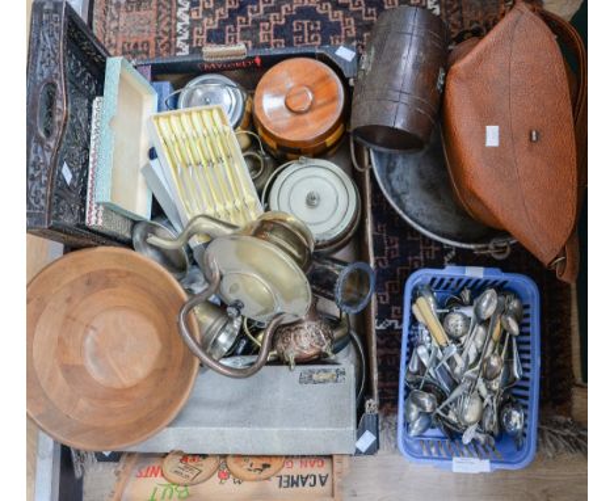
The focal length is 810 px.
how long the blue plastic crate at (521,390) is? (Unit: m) ~0.33 m
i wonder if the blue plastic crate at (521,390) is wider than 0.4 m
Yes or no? no
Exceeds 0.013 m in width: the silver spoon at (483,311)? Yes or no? yes
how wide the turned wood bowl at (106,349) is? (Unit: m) ~0.30 m
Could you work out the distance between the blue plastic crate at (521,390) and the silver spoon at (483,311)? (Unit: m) ~0.15 m
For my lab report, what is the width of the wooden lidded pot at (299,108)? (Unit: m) ~0.14 m
